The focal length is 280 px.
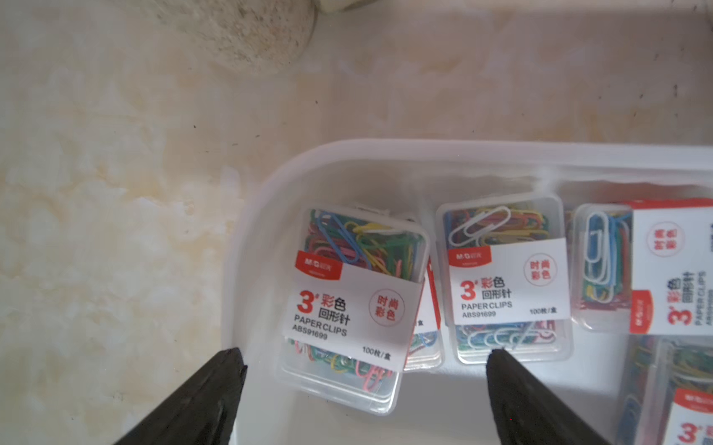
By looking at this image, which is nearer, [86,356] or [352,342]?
[352,342]

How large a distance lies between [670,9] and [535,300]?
133 mm

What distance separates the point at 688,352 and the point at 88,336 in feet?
1.062

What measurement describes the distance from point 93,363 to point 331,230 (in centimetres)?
20.9

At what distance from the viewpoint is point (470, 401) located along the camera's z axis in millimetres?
154

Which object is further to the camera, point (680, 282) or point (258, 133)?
point (258, 133)

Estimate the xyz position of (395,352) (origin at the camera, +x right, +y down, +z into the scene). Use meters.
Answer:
(0.014, 0.044, 0.103)

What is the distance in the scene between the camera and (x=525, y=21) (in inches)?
4.95

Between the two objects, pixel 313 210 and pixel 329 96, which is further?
pixel 329 96

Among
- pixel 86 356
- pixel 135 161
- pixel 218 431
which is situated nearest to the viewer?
pixel 218 431

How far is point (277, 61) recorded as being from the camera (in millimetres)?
134

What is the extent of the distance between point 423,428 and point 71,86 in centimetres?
27.8

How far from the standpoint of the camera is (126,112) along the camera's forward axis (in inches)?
6.40

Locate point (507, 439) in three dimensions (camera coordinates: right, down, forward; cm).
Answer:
(4.4, 5.9, 8.5)

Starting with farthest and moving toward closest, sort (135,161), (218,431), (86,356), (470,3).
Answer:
(86,356) → (135,161) → (470,3) → (218,431)

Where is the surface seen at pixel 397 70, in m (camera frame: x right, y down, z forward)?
(0.020, -0.071, 0.137)

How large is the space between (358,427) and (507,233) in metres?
0.131

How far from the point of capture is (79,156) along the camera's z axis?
0.564ft

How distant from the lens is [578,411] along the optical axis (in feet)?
0.478

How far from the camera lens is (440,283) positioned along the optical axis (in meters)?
0.121

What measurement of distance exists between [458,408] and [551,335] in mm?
66

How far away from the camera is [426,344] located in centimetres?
12.8

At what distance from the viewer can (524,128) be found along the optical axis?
0.133 m
